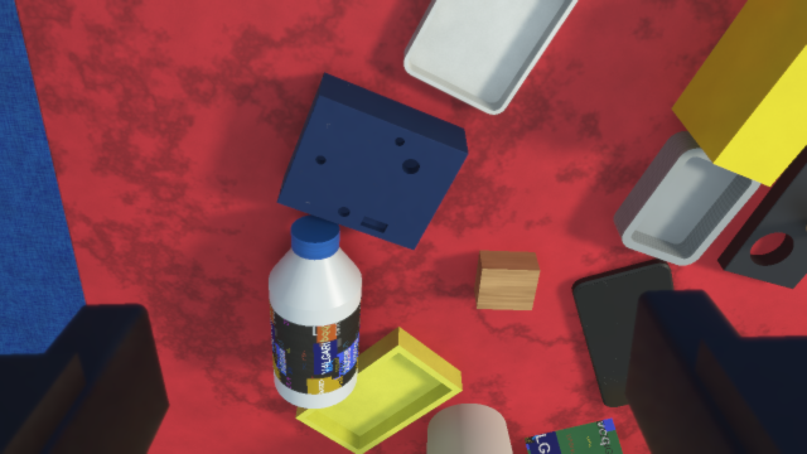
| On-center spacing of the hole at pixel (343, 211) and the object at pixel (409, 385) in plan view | 0.193 meters |
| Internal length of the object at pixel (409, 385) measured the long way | 0.106 meters |
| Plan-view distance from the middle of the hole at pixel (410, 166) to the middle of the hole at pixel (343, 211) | 0.051 meters |
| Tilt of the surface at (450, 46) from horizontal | 0 degrees |
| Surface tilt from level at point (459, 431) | 87 degrees |
